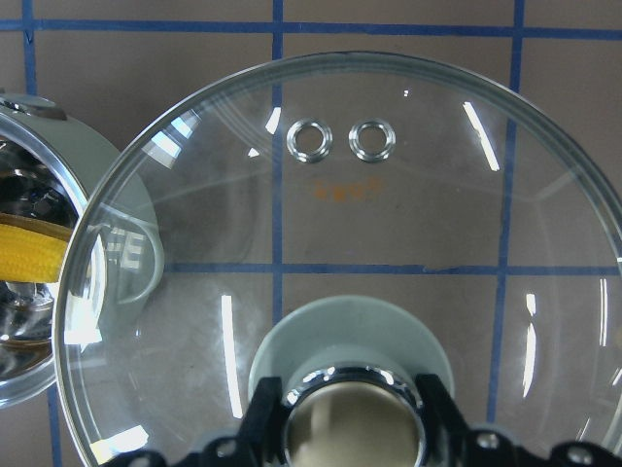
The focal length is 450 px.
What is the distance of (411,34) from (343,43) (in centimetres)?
6.6

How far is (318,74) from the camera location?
0.180 m

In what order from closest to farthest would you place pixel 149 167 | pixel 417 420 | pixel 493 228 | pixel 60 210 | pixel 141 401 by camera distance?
pixel 417 420, pixel 149 167, pixel 141 401, pixel 60 210, pixel 493 228

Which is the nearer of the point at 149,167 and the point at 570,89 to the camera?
the point at 149,167

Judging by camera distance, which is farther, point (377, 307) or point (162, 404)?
point (162, 404)

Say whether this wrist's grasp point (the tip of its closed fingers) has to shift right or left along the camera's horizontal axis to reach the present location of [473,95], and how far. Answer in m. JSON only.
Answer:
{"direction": "right", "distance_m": 0.052}

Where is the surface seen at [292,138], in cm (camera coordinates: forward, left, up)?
(21.1, 1.2, 4.3)

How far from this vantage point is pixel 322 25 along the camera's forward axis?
1.420 ft

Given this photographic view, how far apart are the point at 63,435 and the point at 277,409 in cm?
47.1

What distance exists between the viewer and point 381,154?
22.8cm

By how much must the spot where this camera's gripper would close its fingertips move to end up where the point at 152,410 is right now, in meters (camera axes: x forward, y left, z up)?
(0.068, 0.095, -0.031)

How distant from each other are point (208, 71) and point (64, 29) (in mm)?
143

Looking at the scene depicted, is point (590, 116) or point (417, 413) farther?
point (590, 116)

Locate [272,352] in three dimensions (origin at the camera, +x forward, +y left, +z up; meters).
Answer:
(0.155, 0.015, -0.042)

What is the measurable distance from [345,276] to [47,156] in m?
0.263

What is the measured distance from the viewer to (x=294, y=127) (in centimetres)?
20.4

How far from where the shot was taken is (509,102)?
0.178 m

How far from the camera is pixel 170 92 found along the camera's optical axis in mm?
440

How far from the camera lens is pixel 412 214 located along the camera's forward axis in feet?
1.317

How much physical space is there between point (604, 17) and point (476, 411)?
0.406 metres

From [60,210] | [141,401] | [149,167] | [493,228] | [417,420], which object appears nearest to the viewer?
[417,420]

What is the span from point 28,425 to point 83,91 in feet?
1.191

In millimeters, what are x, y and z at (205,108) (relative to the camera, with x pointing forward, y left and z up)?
(184, 46, 50)

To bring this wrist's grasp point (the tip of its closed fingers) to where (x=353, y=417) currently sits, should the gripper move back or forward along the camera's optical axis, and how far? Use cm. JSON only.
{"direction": "back", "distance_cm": 3.2}

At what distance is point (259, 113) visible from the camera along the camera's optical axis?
19.3 cm

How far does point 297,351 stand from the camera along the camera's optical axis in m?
0.150

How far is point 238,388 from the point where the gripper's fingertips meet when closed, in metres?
0.124
